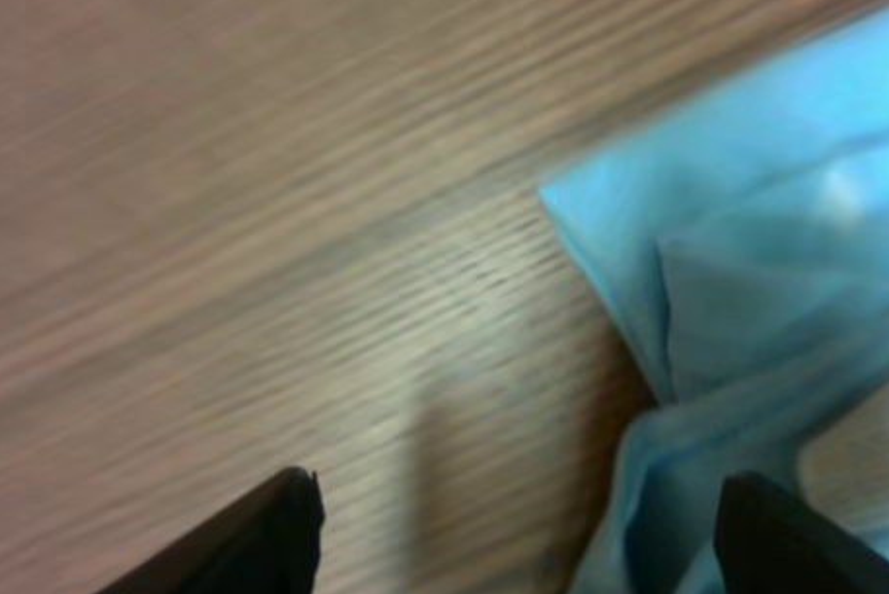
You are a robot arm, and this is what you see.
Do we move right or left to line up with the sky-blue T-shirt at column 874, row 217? right
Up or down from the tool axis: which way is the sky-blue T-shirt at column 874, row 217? up
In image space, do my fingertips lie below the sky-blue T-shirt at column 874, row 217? yes
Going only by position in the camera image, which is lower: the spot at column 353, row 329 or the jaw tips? the jaw tips
